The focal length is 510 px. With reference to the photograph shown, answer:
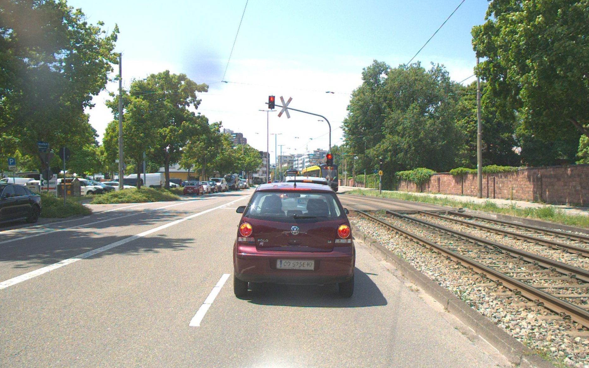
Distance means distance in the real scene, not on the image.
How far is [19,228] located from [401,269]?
1468cm

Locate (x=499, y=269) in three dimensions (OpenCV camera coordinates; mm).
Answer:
(3734, 1486, 9240)

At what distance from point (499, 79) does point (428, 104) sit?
44642 millimetres

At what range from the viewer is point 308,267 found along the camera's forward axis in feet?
20.8

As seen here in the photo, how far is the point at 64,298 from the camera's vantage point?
21.3 feet

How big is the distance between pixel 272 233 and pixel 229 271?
254 cm

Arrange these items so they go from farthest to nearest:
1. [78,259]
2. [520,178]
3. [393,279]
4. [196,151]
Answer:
[196,151] → [520,178] → [78,259] → [393,279]

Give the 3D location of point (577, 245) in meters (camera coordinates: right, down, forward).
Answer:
(7.20, 1.48, 12.88)

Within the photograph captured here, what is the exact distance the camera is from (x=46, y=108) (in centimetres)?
2272

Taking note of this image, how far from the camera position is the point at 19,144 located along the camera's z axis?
119 feet

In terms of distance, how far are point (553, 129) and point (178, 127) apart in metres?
34.5

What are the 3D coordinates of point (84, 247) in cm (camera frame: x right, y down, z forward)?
(-467, 134, 1134)

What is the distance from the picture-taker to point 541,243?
12.9 meters

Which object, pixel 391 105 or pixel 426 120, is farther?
pixel 391 105

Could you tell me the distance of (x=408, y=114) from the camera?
68.0 m

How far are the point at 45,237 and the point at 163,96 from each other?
4036cm

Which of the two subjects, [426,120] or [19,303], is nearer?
[19,303]

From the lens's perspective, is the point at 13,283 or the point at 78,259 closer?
the point at 13,283

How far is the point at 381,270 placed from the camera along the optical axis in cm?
894

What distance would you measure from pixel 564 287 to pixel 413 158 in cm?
6245

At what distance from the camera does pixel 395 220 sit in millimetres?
19968

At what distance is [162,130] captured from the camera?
158ft

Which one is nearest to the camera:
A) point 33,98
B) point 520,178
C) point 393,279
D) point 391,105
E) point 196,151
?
point 393,279
